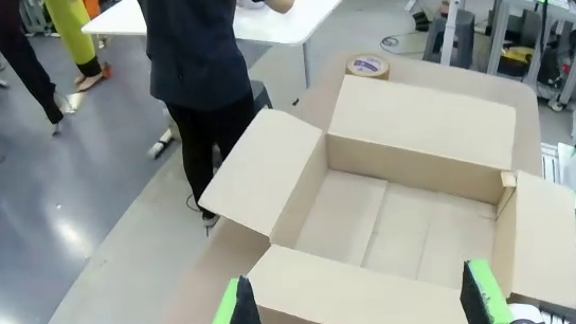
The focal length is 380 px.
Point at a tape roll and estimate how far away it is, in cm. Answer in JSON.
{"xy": [364, 66], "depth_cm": 97.6}
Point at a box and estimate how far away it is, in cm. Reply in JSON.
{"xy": [373, 207], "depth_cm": 70.9}
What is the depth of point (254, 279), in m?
0.461
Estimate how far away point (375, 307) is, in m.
0.439
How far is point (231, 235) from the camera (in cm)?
67.5
